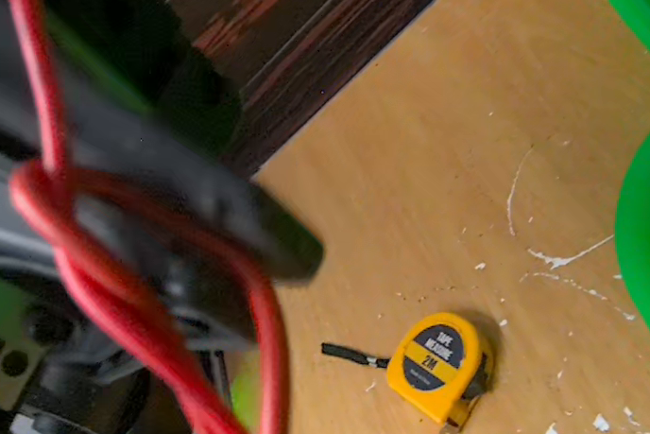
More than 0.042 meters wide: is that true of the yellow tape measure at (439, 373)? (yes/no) Yes
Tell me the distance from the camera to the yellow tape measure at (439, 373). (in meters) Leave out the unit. 0.370
